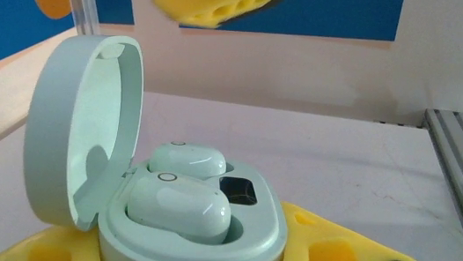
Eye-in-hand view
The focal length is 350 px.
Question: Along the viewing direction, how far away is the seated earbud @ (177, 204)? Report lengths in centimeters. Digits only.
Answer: 6.5

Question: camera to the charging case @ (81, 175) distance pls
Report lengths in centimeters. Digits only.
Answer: 8.1

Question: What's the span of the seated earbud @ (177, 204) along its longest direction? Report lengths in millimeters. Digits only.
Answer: 20

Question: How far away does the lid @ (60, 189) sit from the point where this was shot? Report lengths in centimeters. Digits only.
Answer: 5.7

